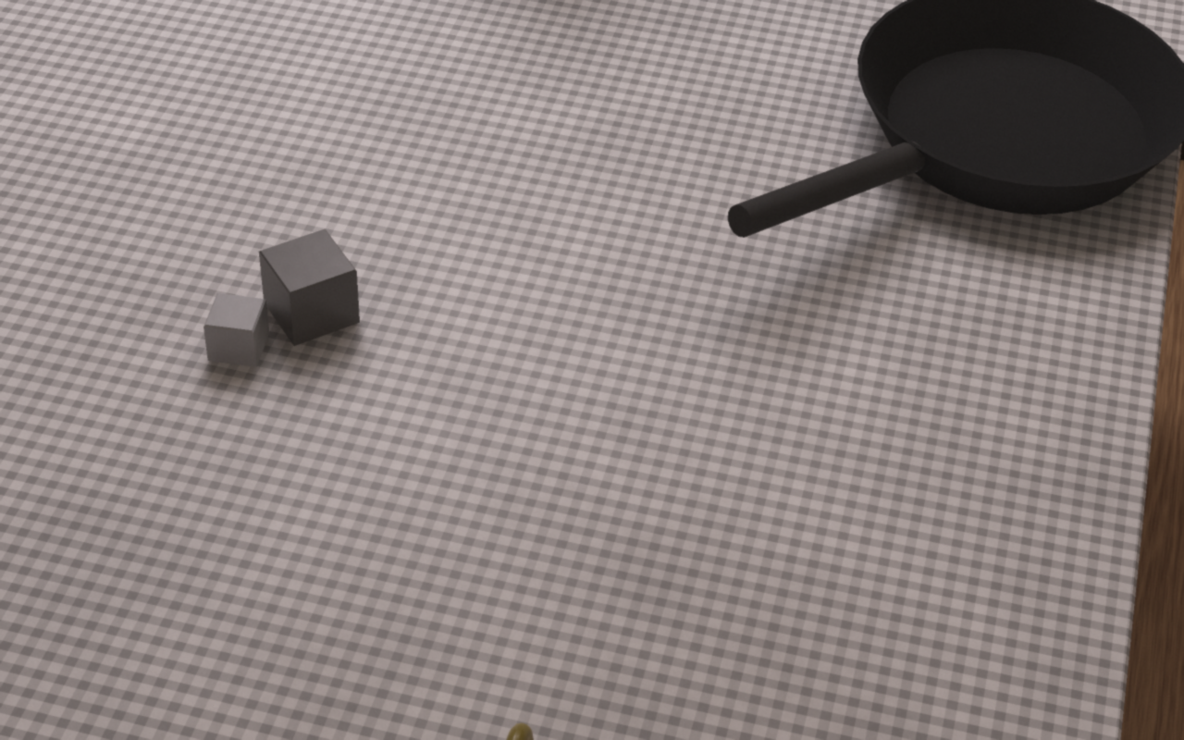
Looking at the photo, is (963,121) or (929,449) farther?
(963,121)

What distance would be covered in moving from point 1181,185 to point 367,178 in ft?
4.698

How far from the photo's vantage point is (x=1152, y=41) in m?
1.574

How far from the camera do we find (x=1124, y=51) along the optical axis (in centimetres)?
159.0

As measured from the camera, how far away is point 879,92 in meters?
1.558

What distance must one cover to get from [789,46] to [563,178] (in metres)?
0.234

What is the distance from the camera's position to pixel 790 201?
1.391 meters

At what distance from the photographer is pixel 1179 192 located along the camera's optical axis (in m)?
2.617

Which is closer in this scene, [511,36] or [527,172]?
[527,172]

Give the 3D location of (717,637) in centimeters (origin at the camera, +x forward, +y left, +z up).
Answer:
(121.7, -7.1, -15.1)

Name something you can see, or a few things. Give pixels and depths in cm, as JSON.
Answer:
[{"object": "pan", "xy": [1004, 108], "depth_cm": 157.2}]

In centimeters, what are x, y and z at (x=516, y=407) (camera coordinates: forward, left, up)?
(134.3, 4.7, -2.3)

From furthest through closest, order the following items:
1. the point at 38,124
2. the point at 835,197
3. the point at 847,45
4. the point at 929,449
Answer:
the point at 847,45 > the point at 38,124 > the point at 835,197 > the point at 929,449

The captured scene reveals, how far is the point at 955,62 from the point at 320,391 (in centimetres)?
56.9

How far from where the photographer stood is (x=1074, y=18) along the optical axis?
160.9 cm

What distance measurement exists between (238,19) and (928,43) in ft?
1.702

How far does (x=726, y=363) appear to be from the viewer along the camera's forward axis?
1.377m

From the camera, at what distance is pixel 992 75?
5.251ft
